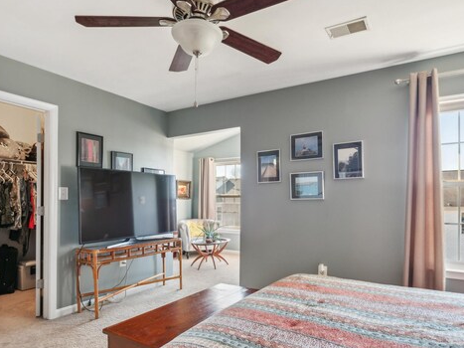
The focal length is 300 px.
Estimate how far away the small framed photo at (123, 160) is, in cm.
366.6
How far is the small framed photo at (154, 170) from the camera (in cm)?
410.2
